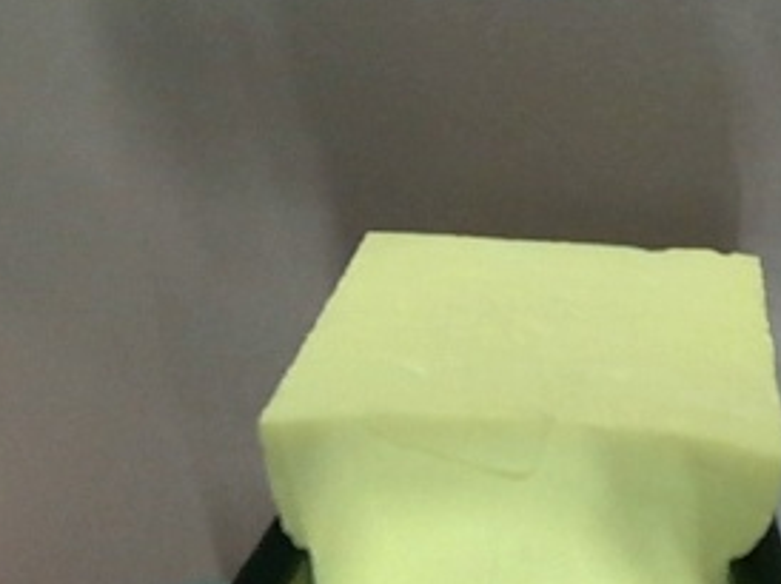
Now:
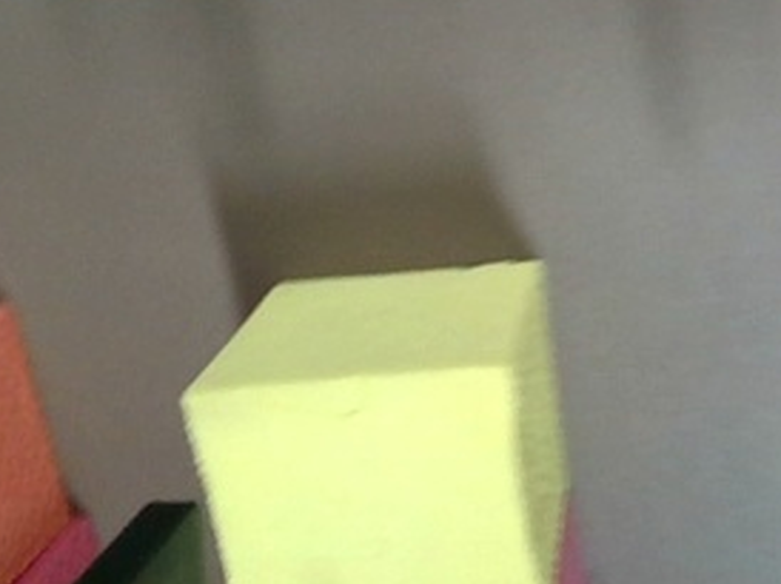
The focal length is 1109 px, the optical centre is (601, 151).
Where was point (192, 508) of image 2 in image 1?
on the gripper
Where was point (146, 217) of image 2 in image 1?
[61, 325]
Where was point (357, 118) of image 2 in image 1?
[301, 215]
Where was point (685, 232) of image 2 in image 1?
hidden
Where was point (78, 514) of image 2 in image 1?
out of view
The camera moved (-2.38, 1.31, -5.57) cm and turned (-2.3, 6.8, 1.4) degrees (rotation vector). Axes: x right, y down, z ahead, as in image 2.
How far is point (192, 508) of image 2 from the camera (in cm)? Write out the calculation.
Match in image 1: it moves with the camera, so can't triangulate
Depth by eye: about 14.7 cm
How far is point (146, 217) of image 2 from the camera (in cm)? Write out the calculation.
Match in image 1: (61, 325)
Lens distortion: small
Corrected for the turn = (61, 325) rotated by (2.3, -6.8, -1.4) degrees = (-104, 306)
Shift in x = -104 - 146 = -250 px
Pixels from centre = -104 - 601 = -705 px
Depth = (focal length * move right - pixels from centre * move ahead) / shift = (1109 * (-2.38) - (-705) * (-5.57)) / (-250) = (-2639.42 - 3926.85) / (-250) = -6566.27 / (-250) = 26.3 cm
